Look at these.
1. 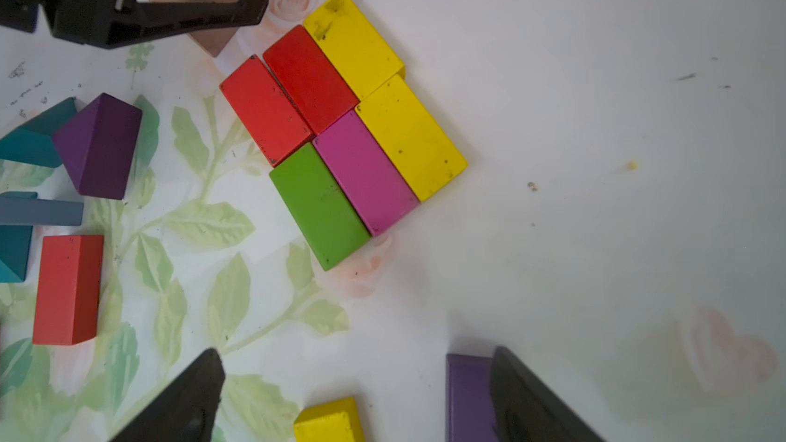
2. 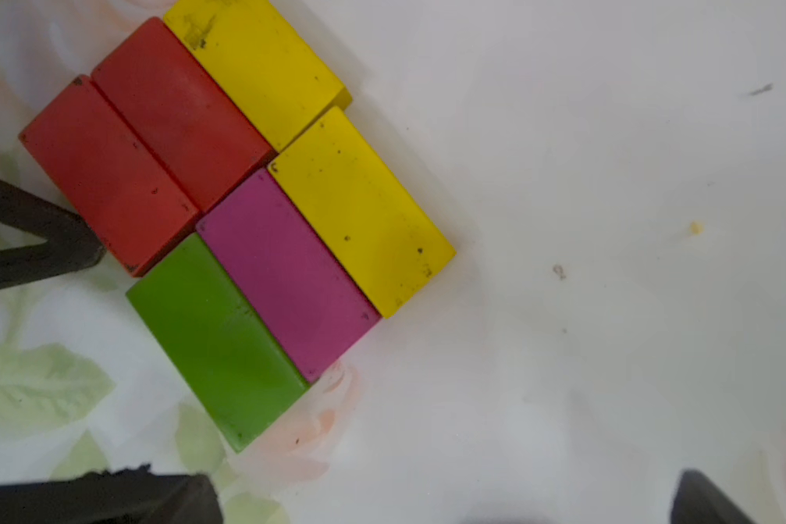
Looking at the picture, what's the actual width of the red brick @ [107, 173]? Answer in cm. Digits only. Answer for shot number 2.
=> 2.9
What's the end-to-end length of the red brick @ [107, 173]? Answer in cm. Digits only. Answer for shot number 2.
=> 6.2
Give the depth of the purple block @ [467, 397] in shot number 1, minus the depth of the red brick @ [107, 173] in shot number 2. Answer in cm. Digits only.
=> -2.9
